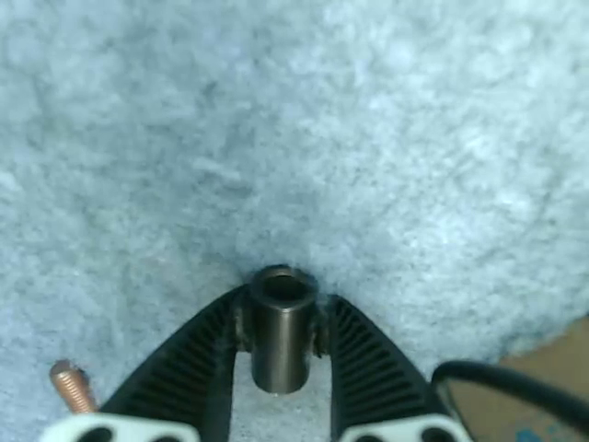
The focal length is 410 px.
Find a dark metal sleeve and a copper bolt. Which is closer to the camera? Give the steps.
Dark metal sleeve: at (282, 292), depth ~ 11.2 cm
Copper bolt: at (70, 382), depth ~ 14.8 cm
Depths: 11.2 < 14.8
Answer: dark metal sleeve
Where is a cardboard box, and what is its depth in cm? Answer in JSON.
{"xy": [495, 418], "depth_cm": 10.9}
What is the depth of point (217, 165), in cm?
9.7
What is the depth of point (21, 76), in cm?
8.9
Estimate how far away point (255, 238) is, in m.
0.109
